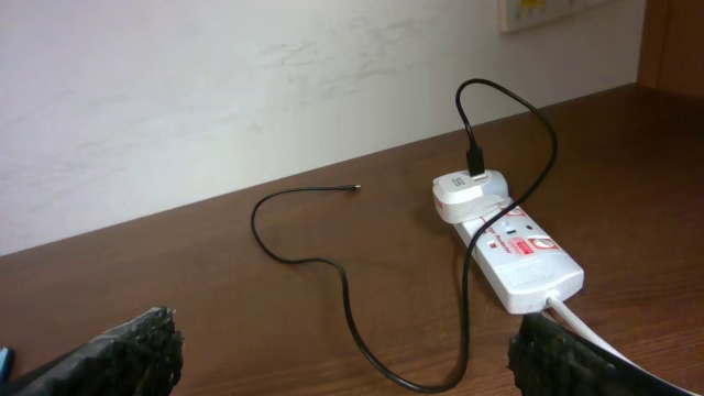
Q1. How much distance separates the camera from the point at (422,179)? A rough figure will do.
A1. 51 centimeters.

Q2. How much distance separates the camera from the point at (682,107)? A rough figure will do.
A2. 51 centimeters.

Q3. How much distance separates the camera from the point at (629,360)? A rough figure will do.
A3. 23 centimeters.

Q4. How much distance separates the camera from the point at (292,294)? A rough figure will do.
A4. 37 centimeters.

Q5. How much distance separates the camera from the point at (624,350)? A rough figure will do.
A5. 24 centimeters.

